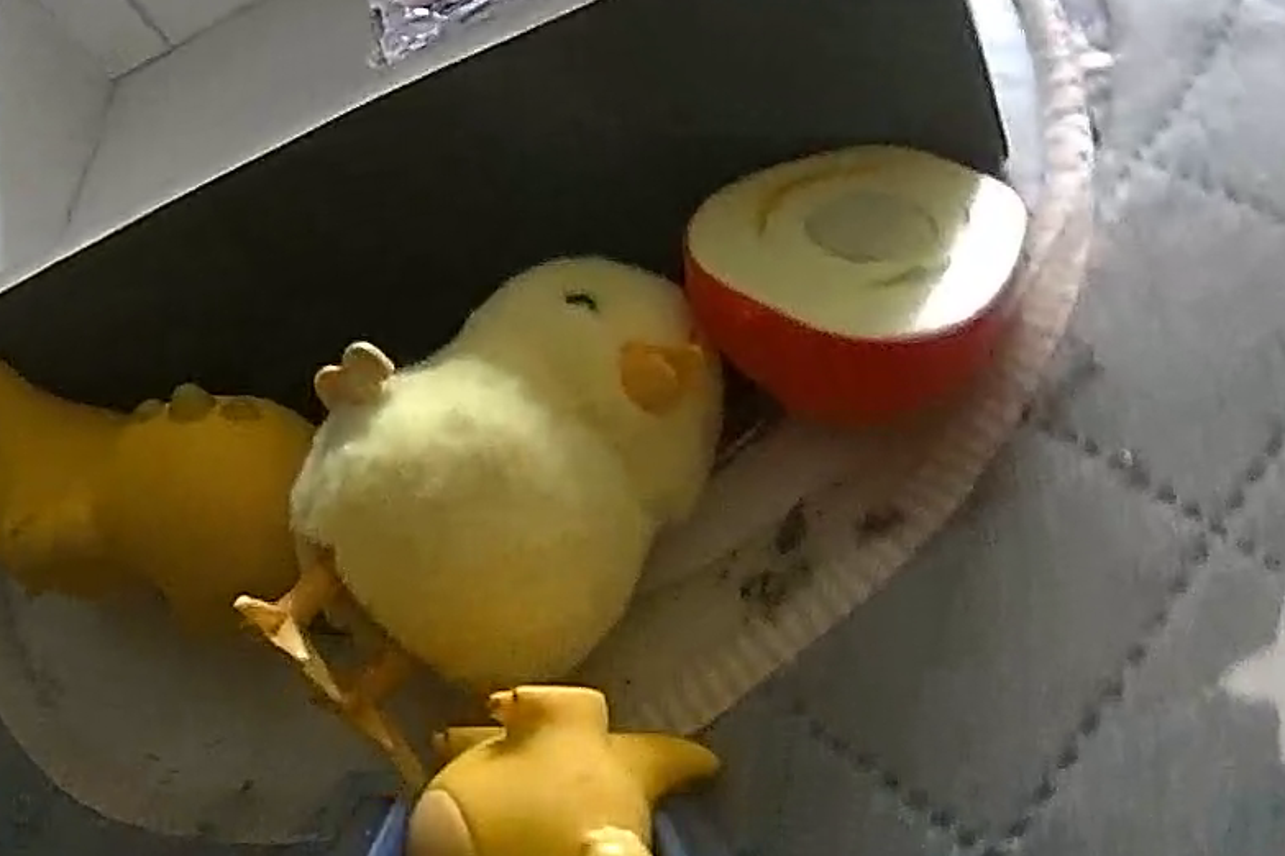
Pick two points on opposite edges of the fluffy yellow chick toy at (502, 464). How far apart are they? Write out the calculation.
True size ≈ 8.4 cm
Endpoints: (298, 665), (682, 290)
Size in pixels = √((682 - 298)² + (665 - 290)²) = 537 px
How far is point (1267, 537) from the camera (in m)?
0.15
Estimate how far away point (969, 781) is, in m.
0.16
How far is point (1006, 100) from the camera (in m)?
0.22
